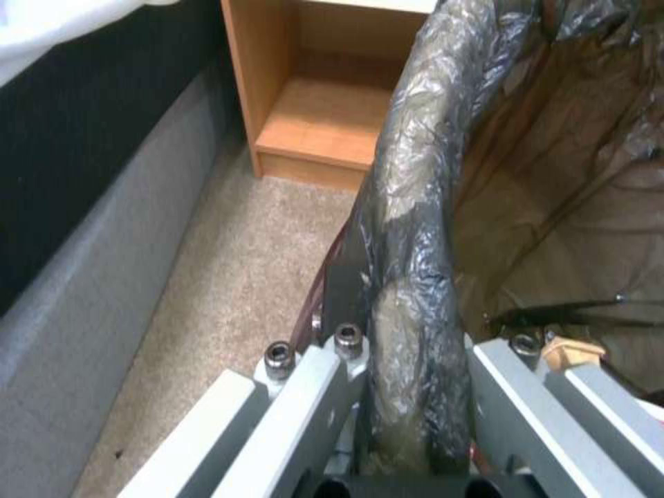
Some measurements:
Which of these two is further from the camera: the spot at <245, 350>, the spot at <113, 184>?
The spot at <245, 350>
Which is closer to the camera if you compare the spot at <284, 196> and the spot at <142, 452>?
The spot at <142, 452>
Where along the depth axis is the spot at <388, 196>, counting from the camera? Round it.
11 cm
Farther one, the spot at <42, 155> or the spot at <344, 403>?
The spot at <42, 155>
